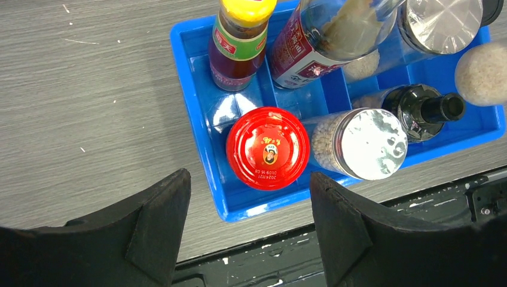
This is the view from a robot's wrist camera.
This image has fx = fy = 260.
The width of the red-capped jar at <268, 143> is 0.06 meters.
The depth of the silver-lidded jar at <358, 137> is 0.20 meters.
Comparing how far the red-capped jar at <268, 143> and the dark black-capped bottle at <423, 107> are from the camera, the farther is the dark black-capped bottle.
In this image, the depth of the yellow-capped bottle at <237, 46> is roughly 0.18 meters.
